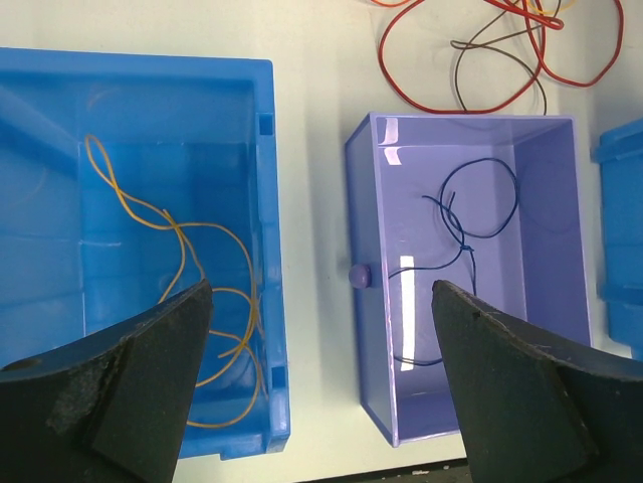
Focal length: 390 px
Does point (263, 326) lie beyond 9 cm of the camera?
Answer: Yes.
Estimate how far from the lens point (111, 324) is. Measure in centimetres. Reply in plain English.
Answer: Point (111, 324) sits about 29.0 cm away.
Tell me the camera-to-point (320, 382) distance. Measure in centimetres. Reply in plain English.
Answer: 32.4 cm, roughly.
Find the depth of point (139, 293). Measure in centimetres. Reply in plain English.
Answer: The depth is 29.6 cm.
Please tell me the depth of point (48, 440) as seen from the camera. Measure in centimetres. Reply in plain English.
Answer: I'd estimate 6.2 cm.
